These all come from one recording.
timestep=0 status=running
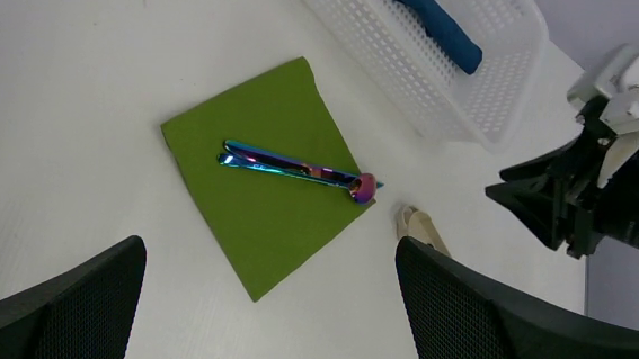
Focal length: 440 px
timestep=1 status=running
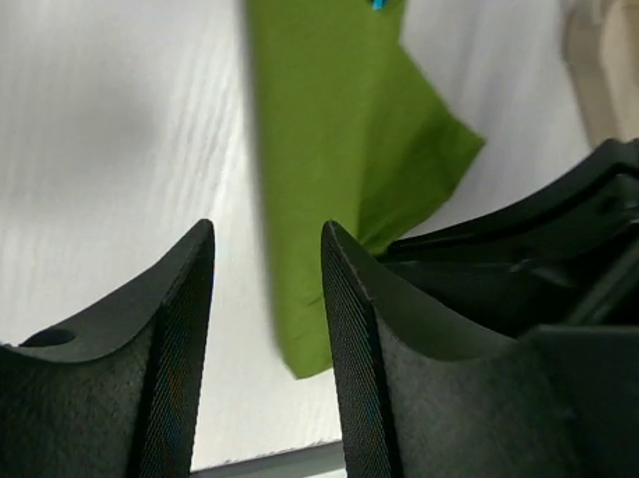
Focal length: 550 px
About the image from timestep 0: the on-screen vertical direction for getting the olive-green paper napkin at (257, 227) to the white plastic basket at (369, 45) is up
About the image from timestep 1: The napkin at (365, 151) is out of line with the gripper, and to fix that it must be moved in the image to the left.
